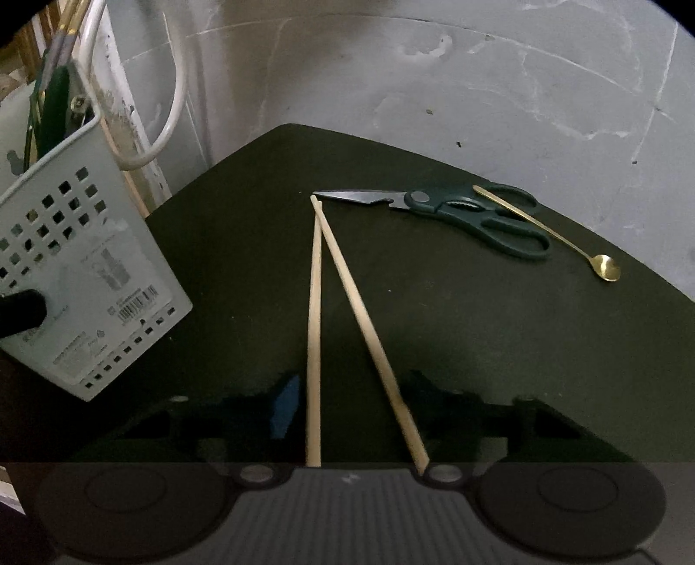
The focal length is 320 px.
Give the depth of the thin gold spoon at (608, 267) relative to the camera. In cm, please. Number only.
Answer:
20.2
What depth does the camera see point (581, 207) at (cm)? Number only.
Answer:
23.1
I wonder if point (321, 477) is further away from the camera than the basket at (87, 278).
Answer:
Nope
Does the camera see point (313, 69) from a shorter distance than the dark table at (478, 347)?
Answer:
Nope
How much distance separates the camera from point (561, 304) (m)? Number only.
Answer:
0.192
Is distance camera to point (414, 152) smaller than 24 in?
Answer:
Yep
